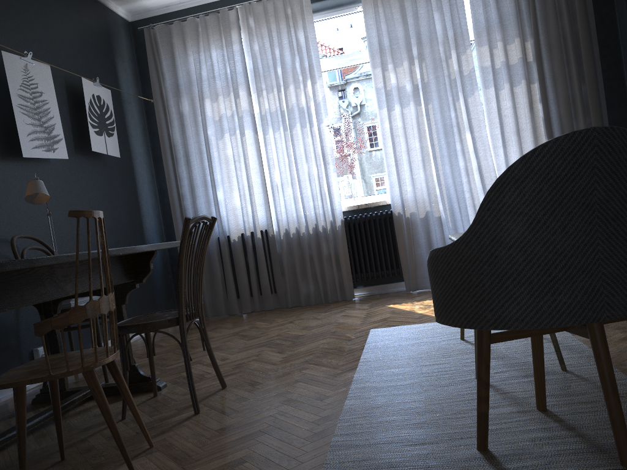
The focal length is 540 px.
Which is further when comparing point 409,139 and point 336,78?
point 336,78

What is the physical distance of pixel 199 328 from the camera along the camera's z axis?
252 cm

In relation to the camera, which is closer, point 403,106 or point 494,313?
point 494,313

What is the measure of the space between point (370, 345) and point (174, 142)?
122 inches

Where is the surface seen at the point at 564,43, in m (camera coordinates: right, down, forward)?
(2.05, -1.63, 4.44)

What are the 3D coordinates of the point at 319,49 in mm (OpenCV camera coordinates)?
(56, -1858, 5185)

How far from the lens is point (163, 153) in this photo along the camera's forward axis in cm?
509

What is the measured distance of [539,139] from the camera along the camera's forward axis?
14.7 ft

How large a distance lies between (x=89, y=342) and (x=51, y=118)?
1.59 meters

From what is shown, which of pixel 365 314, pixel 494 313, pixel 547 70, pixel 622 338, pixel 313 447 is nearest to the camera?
pixel 494 313

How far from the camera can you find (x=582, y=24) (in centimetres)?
437

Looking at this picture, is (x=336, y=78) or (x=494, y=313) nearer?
(x=494, y=313)

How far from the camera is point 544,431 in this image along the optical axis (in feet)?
5.10

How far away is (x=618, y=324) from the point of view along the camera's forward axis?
8.56ft

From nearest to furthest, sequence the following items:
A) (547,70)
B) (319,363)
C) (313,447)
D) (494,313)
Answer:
(494,313)
(313,447)
(319,363)
(547,70)

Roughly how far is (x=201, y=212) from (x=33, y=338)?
207 cm

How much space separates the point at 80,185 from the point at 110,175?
18.1 inches

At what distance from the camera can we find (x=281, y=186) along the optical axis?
4887 millimetres

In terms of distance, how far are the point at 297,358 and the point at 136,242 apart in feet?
8.02

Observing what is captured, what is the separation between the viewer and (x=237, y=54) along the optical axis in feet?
16.3

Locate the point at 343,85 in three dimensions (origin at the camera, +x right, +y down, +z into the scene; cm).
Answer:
(29, -150, 516)

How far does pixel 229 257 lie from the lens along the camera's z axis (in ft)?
16.7

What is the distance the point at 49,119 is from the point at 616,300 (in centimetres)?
361
